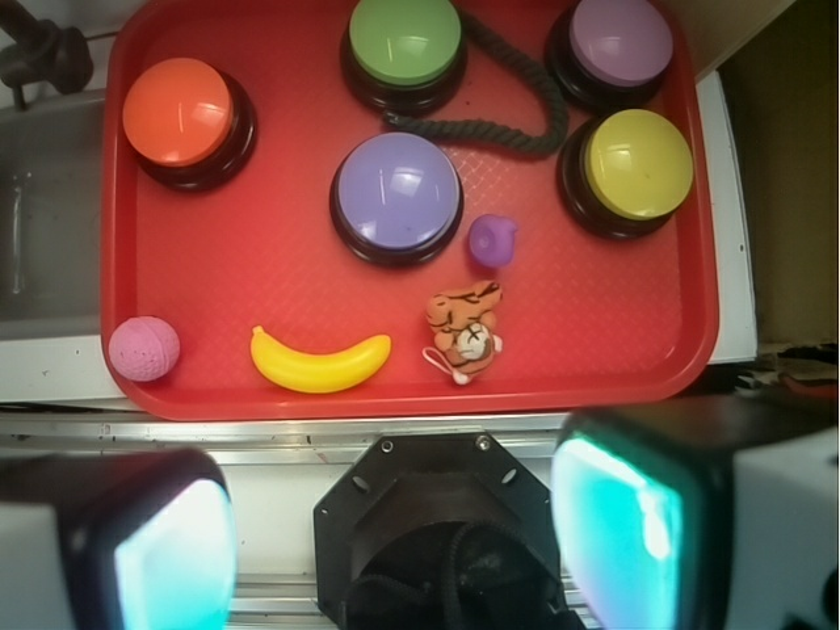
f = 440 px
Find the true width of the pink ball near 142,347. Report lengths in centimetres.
4.3 cm
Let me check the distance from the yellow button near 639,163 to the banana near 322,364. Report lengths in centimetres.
24.5 cm
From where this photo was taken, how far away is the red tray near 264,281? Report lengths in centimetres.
29.9 cm
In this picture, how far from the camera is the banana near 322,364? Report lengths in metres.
0.277 m
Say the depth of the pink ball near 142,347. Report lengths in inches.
10.5 in
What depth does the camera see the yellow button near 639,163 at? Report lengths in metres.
0.275 m
